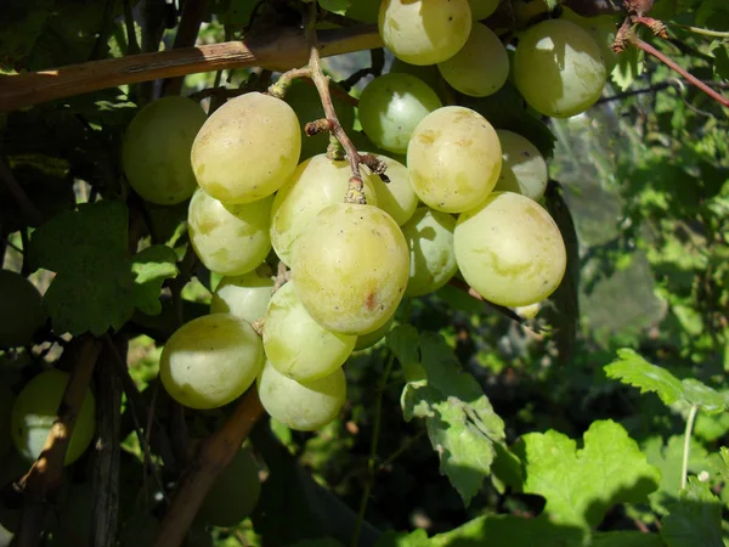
**How wide do my fingers need to spread to hold the green grape at pixel column 351, row 268?
[A] 4.0 cm
[B] 2.0 cm**
B

**From the camera, how far is the green leaf at pixel column 448, row 409?
[A] 185.0 cm
[B] 94.9 cm
[C] 48.7 cm
[D] 25.0 cm**
D

**How distant is the green grape at pixel column 351, row 268 from the green leaf at pixel column 448, row 409?
[A] 20.0 cm
[B] 7.6 cm
[C] 12.4 cm
[D] 4.7 cm**
B

